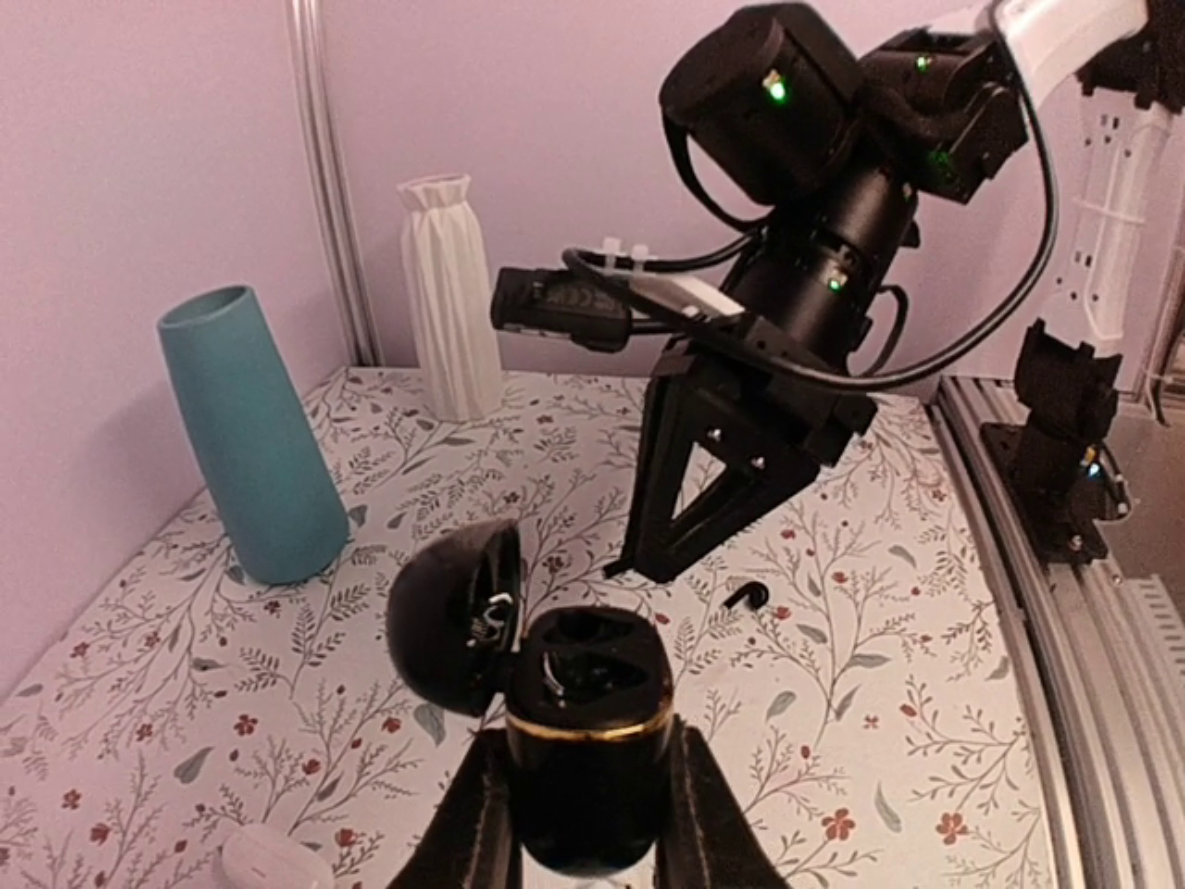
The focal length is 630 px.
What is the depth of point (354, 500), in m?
0.530
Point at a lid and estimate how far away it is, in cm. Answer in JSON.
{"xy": [454, 601], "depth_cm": 8.2}
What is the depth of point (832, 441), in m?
0.224
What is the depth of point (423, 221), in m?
0.532
